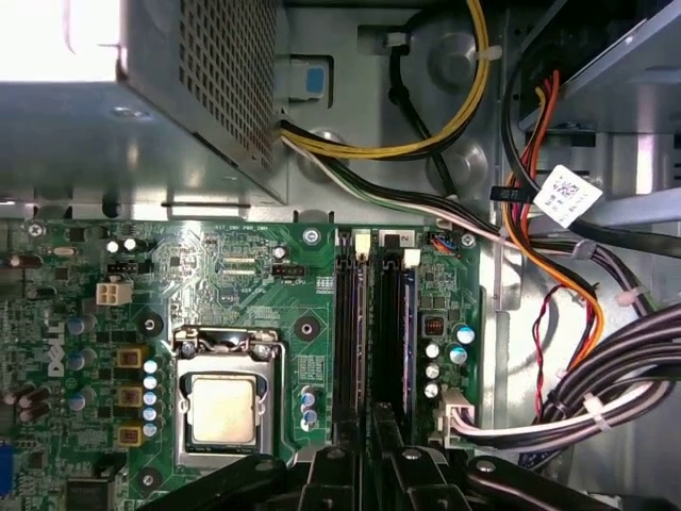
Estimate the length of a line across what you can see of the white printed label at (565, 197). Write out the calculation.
Actual span ≈ 1.4 cm
Endpoints: (544, 181), (585, 211)
Apparent span = sqrt((585 - 544)^2 + (211 - 181)^2) = 51 px
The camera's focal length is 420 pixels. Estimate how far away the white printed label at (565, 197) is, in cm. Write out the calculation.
Distance = focal length * actual span / apparent span = 420 * 1.4 / 51 = 11.5 cm
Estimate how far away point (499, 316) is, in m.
0.203
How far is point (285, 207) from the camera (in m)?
0.206
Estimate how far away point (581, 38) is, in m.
0.133
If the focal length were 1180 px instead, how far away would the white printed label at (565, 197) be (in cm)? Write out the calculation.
Distance = focal length * actual span / apparent span = 1180 * 1.4 / 51 = 32.4 cm
